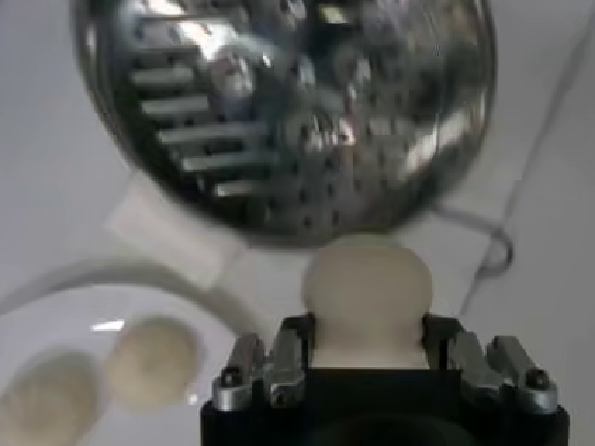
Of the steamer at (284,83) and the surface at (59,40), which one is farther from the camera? The surface at (59,40)
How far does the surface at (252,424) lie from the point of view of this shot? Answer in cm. ~14.0 centimetres
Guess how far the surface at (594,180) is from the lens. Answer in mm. ~602 millimetres
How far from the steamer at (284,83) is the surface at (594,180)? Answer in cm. ~47.9 centimetres
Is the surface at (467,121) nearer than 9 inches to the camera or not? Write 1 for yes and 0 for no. 0
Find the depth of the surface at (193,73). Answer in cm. ~37.6 centimetres
